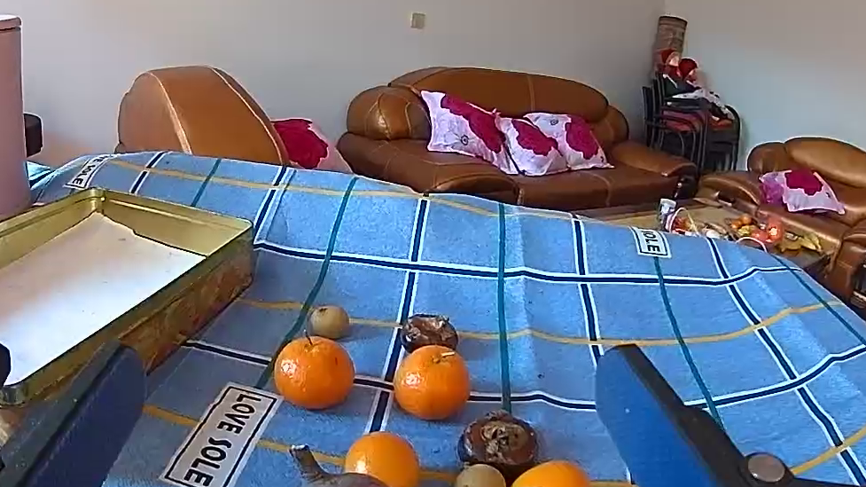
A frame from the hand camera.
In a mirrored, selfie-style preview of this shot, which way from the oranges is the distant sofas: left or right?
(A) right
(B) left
(B)
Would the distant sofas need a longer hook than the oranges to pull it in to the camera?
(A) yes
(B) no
(A)
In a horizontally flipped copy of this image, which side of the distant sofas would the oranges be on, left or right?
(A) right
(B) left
(A)
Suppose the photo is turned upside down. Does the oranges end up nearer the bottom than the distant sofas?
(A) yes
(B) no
(B)
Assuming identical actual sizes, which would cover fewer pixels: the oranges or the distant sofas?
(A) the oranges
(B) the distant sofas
(B)
